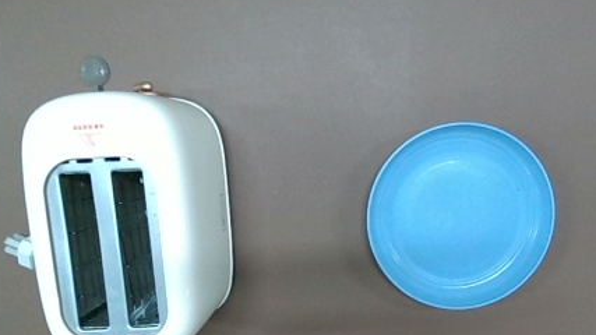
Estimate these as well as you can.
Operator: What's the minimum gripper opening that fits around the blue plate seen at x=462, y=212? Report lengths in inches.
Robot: about 7.8 in
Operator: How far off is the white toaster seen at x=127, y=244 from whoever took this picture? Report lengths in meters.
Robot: about 0.445 m
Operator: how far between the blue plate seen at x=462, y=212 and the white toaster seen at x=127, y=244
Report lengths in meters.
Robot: about 0.340 m
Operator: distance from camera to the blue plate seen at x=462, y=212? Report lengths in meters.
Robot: about 0.586 m
